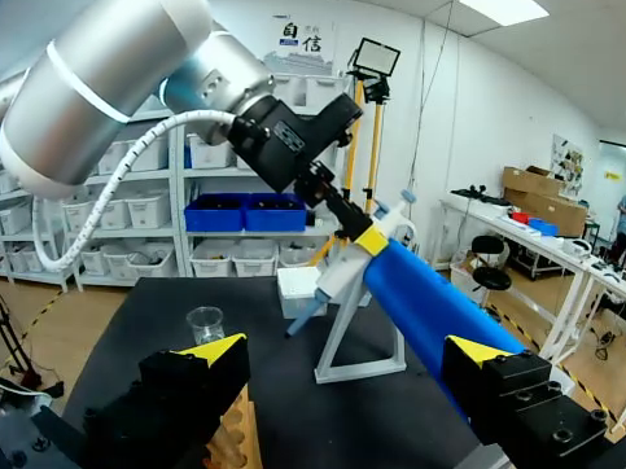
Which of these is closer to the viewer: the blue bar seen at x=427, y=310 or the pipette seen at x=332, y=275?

The closer one is the blue bar.

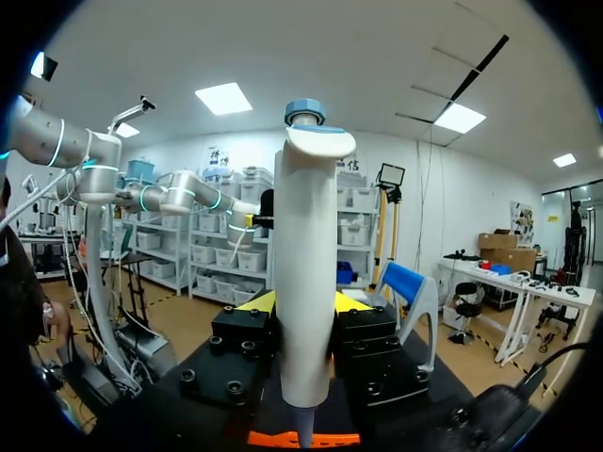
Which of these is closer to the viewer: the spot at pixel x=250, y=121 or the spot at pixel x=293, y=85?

The closer one is the spot at pixel x=293, y=85.

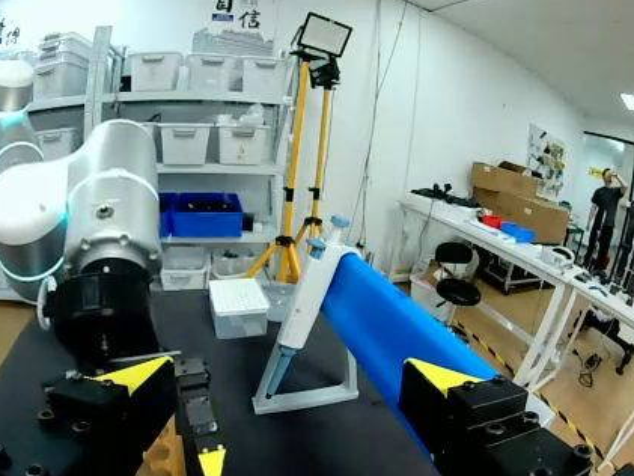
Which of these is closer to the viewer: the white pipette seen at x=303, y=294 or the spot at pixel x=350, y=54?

The closer one is the white pipette seen at x=303, y=294.

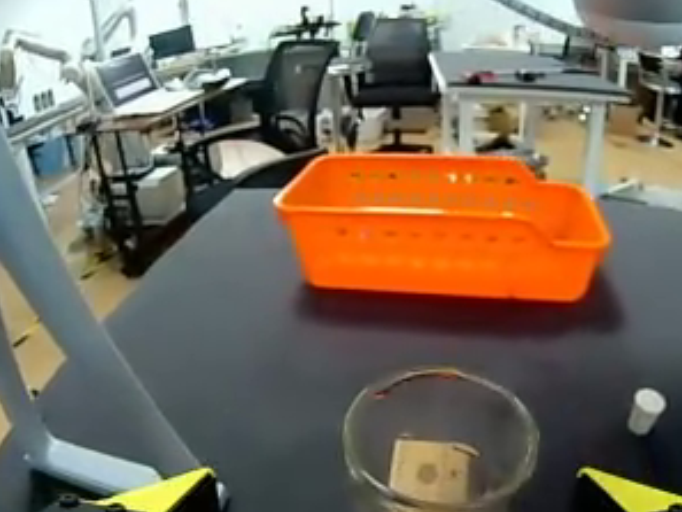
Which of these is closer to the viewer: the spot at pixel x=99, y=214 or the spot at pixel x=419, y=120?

The closer one is the spot at pixel x=99, y=214.

